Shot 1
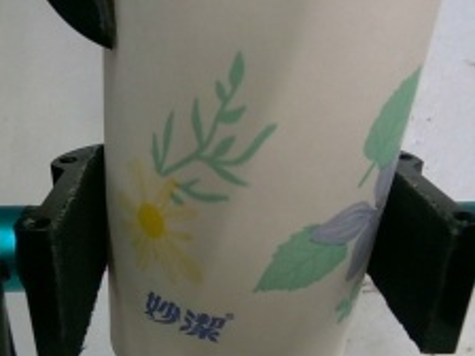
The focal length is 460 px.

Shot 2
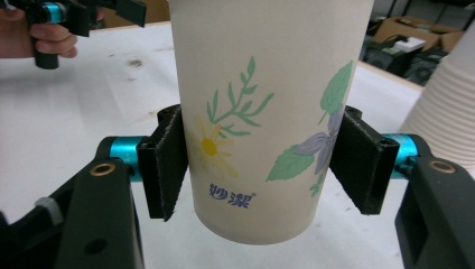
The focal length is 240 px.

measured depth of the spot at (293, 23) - 2 inches
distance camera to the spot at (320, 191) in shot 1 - 3 inches
